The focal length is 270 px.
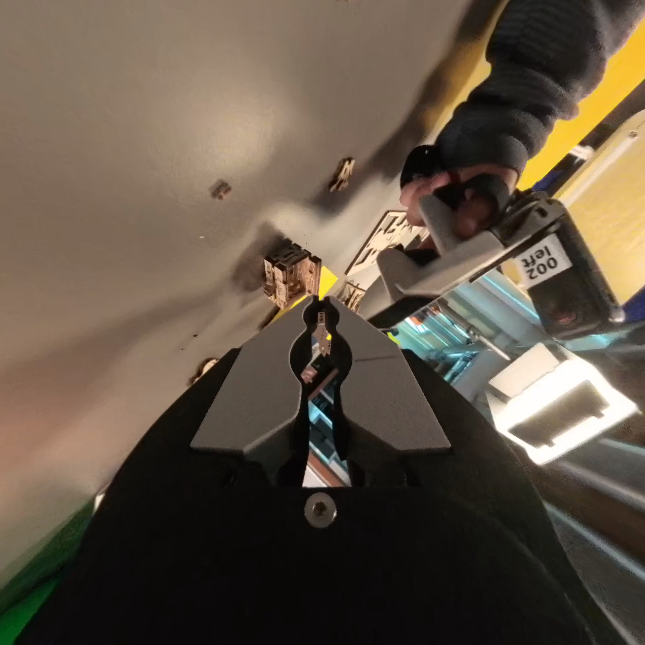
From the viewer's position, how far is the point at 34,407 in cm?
11.0

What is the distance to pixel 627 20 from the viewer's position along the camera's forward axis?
15.0 centimetres

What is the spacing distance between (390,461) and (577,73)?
0.25 meters

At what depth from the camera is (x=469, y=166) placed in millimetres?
192

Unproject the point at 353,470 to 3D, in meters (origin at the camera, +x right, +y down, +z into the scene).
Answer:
(0.067, 0.317, 0.580)

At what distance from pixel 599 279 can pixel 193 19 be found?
26.7cm

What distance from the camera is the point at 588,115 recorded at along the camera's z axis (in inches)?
10.80

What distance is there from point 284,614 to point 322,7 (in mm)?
150

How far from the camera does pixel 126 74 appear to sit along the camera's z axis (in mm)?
62

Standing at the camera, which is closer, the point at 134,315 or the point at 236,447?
the point at 236,447

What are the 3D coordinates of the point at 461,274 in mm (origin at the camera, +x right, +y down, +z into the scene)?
(77, -26, 149)

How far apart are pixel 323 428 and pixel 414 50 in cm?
230.1

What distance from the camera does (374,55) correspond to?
118mm

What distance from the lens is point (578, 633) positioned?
0.125 feet

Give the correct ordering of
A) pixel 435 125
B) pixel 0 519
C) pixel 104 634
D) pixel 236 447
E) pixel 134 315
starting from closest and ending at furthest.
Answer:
pixel 104 634 → pixel 236 447 → pixel 134 315 → pixel 0 519 → pixel 435 125

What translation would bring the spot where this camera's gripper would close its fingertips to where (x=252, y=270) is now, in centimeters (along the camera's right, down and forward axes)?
(-4.3, -1.8, 1.2)

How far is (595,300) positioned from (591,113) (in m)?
0.23

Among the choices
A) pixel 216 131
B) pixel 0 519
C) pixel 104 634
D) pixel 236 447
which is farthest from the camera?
pixel 0 519

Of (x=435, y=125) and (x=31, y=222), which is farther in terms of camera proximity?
(x=435, y=125)

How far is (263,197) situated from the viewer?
127 millimetres

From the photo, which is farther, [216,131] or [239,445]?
[216,131]

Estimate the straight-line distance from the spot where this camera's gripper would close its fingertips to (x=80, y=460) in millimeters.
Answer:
178

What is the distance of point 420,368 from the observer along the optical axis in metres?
0.09

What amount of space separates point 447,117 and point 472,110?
0.06 meters

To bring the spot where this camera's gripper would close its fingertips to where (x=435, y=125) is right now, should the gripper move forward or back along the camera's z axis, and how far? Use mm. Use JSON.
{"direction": "forward", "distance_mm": 77}

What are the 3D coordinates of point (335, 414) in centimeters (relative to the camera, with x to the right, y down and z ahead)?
(0.4, 2.6, 7.6)

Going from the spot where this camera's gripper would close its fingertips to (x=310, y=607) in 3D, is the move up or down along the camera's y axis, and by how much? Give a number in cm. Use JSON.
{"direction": "down", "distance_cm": 5.5}
